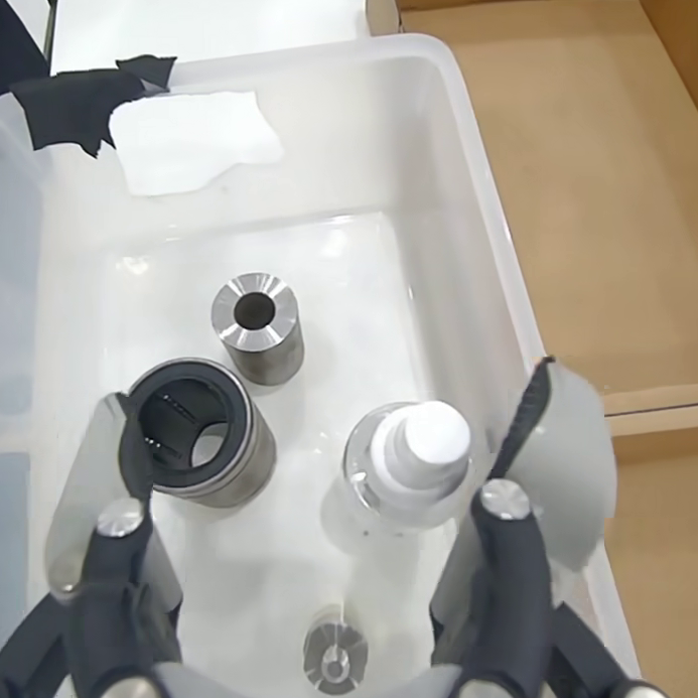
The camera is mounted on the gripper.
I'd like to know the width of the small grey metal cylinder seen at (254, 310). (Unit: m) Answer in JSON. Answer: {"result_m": 0.035}
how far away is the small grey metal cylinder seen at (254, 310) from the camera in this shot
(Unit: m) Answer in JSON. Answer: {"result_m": 0.213}
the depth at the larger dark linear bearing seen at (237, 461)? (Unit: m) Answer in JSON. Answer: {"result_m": 0.169}
